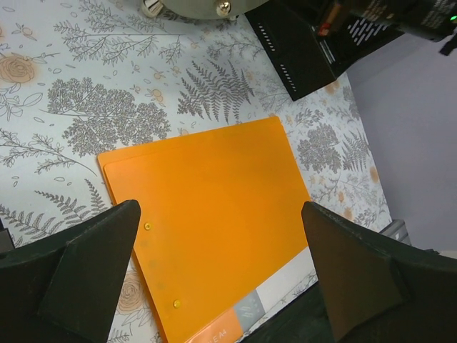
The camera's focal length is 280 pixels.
end effector lateral offset to the gold knob at (x=226, y=10):
Right by 0.3 cm.
forward distance from fingertips along the tool axis to the orange folder at (x=221, y=193):
13.3 cm.
